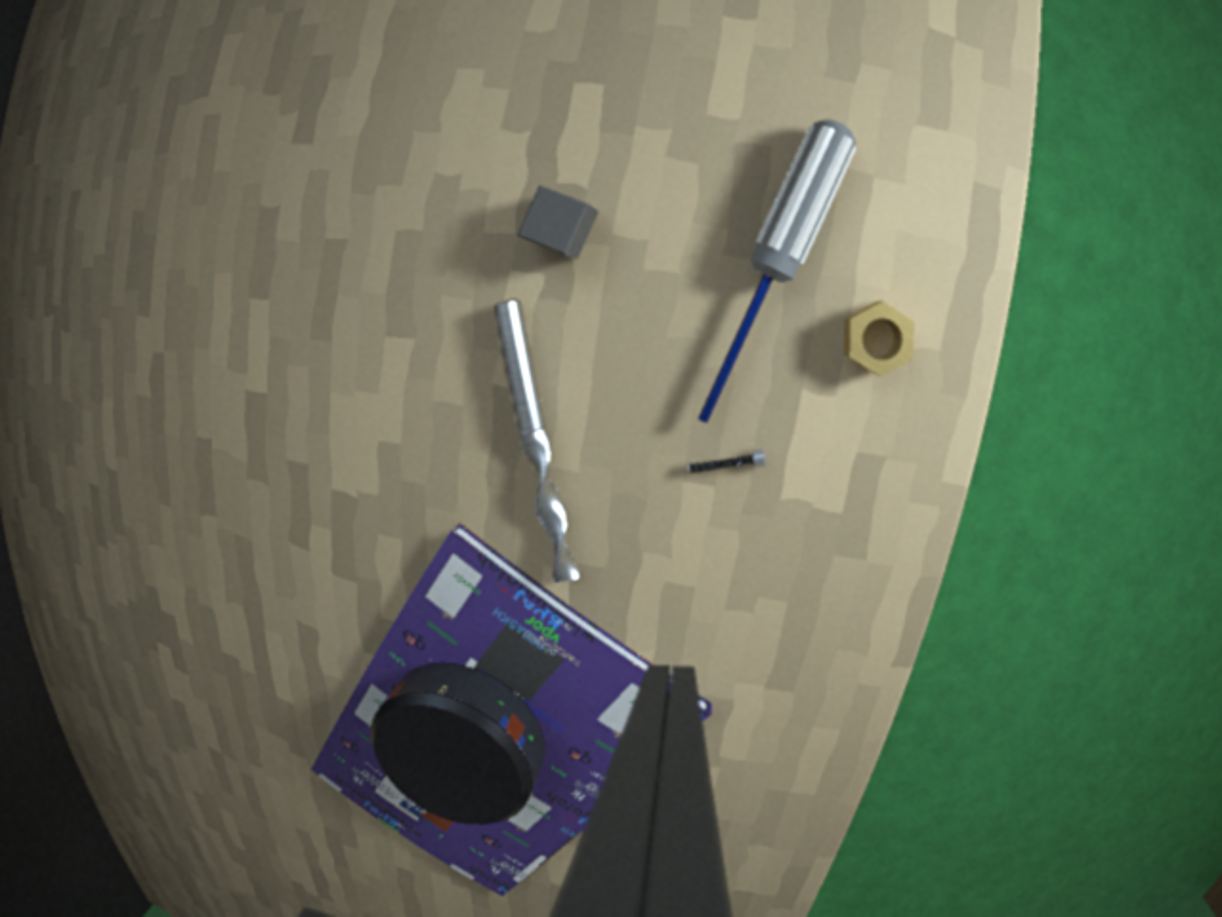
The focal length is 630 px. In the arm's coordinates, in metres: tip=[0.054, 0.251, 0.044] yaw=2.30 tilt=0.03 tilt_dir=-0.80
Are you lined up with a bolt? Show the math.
Bolt: pixel (730, 463)
Where the gripper would land: (695, 497)
Error right in the image ≈ 0.014 m
Error up in the image ≈ 0.017 m
Image right, in the arm's axes = (cos(yaw), sin(yaw)) = (cos(2.30), sin(2.30)) = (-0.666, 0.746)
Image up, in the arm's axes = (-sin(yaw), cos(yaw)) = (-0.746, -0.666)
Move = error right × image right + error up × image up = 0.014 × (-0.666, 0.746) + 0.017 × (-0.746, -0.666) = (-0.022, -0.001) m
New position = tip + move = (0.054, 0.251) + (-0.022, -0.001) = (0.032, 0.250) m
Length of the move = √((-0.022)² + (-0.001)²) = 0.022 m
Lined up (within 0.02 m)? 0.022 ≥ 0.02, so no
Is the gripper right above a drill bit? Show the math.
Drill bit: pixel (533, 428)
Where the gripper would land: (695, 497)
Error right in the image ≈ -0.066 m
Error up in the image ≈ 0.031 m
Image right, in the arm's axes = (cos(yaw), sin(yaw)) = (cos(2.30), sin(2.30)) = (-0.666, 0.746)
Image up, in the arm's axes = (-sin(yaw), cos(yaw)) = (-0.746, -0.666)
Move = error right × image right + error up × image up = -0.066 × (-0.666, 0.746) + 0.031 × (-0.746, -0.666) = (0.021, -0.070) m
New position = tip + move = (0.054, 0.251) + (0.021, -0.070) = (0.075, 0.181) m
Length of the move = √(0.021² + (-0.070)²) = 0.073 m
Lined up (within 0.02 m)? 0.073 ≥ 0.02, so no
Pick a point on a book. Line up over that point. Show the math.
Book: pixel (527, 658)
Where the gripper would land: (695, 497)
Error right in the image ≈ -0.078 m
Error up in the image ≈ -0.078 m
Image right, in the arm's axes = (cos(yaw), sin(yaw)) = (cos(2.30), sin(2.30)) = (-0.666, 0.746)
Image up, in the arm's axes = (-sin(yaw), cos(yaw)) = (-0.746, -0.666)
Move = error right × image right + error up × image up = -0.078 × (-0.666, 0.746) + (-0.078) × (-0.746, -0.666) = (0.110, -0.006) m
New position = tip + move = (0.054, 0.251) + (0.110, -0.006) = (0.164, 0.245) m
Length of the move = √(0.110² + (-0.006)²) = 0.110 m
Already lined up (within 0.02 m)? 0.110 ≥ 0.02, so no
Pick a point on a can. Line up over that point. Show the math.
Can: pixel (459, 744)
Where the gripper would land: (695, 497)
Error right in the image ≈ -0.105 m
Error up in the image ≈ -0.107 m
Image right, in the arm's axes = (cos(yaw), sin(yaw)) = (cos(2.30), sin(2.30)) = (-0.666, 0.746)
Image up, in the arm's axes = (-sin(yaw), cos(yaw)) = (-0.746, -0.666)
Move = error right × image right + error up × image up = -0.105 × (-0.666, 0.746) + (-0.107) × (-0.746, -0.666) = (0.150, -0.007) m
New position = tip + move = (0.054, 0.251) + (0.150, -0.007) = (0.204, 0.244) m
Length of the move = √(0.150² + (-0.007)²) = 0.150 m
Already lined up (within 0.02 m)? 0.150 ≥ 0.02, so no
